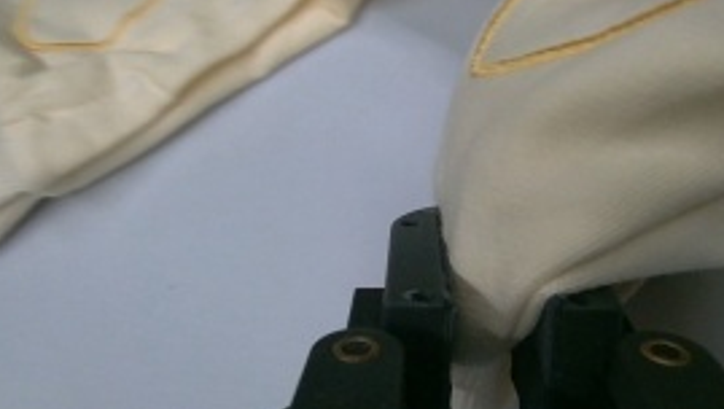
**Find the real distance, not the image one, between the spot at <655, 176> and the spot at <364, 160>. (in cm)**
Approximately 9.9 centimeters

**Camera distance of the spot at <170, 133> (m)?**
Approximately 0.191 meters

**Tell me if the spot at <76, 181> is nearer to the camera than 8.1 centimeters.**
No

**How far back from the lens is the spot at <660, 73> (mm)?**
Approximately 65 millimeters

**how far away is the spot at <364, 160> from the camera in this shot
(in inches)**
Approximately 6.4 inches

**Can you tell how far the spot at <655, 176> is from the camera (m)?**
Approximately 0.069 meters

